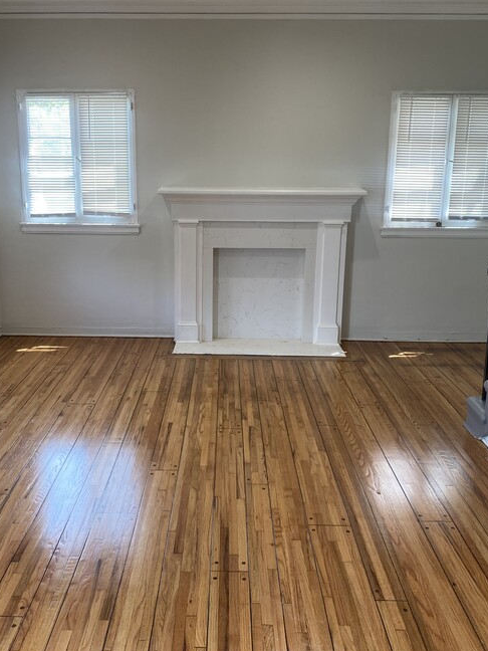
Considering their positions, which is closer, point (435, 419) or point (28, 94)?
point (435, 419)

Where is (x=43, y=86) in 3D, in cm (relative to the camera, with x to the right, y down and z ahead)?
(-171, -204, 514)

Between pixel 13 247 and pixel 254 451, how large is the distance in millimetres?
3181

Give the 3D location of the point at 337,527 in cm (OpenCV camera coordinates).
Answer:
(44, 94, 292)

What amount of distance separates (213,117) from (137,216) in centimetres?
108

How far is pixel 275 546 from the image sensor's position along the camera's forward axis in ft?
9.08

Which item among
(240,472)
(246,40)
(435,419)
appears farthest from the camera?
(246,40)

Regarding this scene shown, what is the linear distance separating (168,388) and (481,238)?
10.2 feet

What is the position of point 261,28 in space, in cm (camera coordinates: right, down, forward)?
(15, -247, 504)

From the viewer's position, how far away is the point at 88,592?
2.44m

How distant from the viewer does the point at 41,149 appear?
17.3 ft

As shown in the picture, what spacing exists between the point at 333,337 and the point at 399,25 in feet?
8.75

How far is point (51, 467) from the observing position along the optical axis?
3.38 m

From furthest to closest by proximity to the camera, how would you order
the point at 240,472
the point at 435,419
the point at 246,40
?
the point at 246,40 → the point at 435,419 → the point at 240,472

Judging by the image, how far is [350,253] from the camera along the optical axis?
18.1 ft

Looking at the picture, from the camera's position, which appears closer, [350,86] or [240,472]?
[240,472]

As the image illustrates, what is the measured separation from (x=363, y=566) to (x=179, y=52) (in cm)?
424

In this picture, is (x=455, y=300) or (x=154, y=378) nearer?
(x=154, y=378)

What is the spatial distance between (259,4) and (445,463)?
12.3 feet

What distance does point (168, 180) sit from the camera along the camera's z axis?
5329mm

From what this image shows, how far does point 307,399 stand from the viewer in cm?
440

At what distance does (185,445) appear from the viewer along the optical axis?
3660 mm

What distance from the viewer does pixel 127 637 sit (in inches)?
87.8
